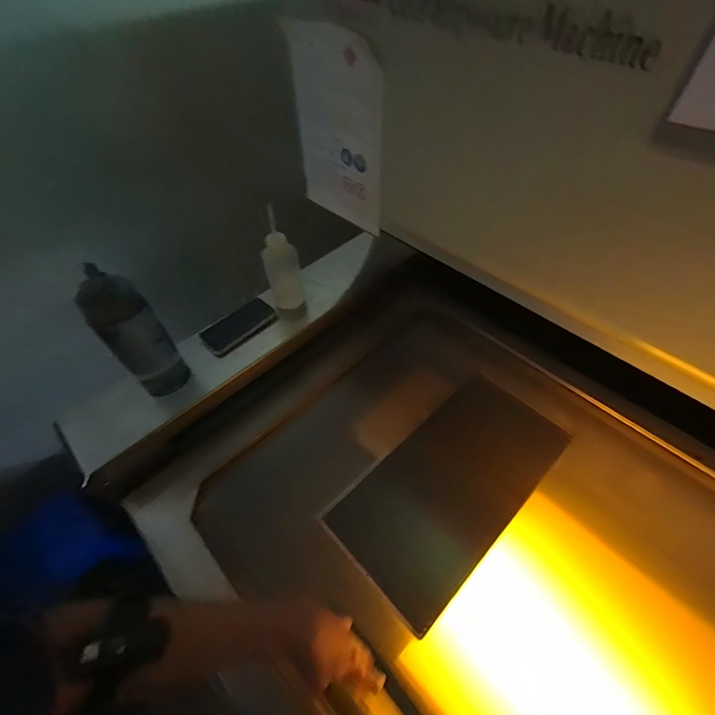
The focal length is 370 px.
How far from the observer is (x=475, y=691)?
827 millimetres

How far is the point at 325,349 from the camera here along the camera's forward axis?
84.7cm

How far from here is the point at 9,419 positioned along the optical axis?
35.04 inches

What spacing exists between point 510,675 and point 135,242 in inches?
45.15

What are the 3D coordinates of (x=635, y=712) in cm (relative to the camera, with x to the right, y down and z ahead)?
(50.1, 63.8, 66.1)

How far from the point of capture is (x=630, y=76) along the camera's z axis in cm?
32.6

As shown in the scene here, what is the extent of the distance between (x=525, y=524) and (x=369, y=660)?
629 mm

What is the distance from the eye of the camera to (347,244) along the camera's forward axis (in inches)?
37.54

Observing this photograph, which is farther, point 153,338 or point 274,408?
point 274,408

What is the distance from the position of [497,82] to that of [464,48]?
53 millimetres

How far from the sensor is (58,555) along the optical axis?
0.992 metres

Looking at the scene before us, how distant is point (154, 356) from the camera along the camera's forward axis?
65.9cm

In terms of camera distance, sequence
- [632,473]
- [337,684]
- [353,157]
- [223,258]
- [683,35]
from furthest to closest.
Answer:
[632,473] → [223,258] → [353,157] → [337,684] → [683,35]

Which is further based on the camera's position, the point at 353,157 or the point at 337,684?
the point at 353,157

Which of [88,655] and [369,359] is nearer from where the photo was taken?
[88,655]

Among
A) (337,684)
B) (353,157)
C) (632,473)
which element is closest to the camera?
(337,684)

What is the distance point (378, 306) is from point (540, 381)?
47.7cm

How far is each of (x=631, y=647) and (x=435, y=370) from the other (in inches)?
26.39

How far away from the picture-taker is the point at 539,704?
2.477ft

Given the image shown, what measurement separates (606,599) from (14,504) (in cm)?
153.2

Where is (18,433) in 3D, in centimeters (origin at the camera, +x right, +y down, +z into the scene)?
(-87.0, 19.5, 94.3)

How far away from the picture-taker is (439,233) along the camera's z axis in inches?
26.62

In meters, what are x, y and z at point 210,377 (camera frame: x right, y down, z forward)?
(-0.297, 0.041, 0.743)
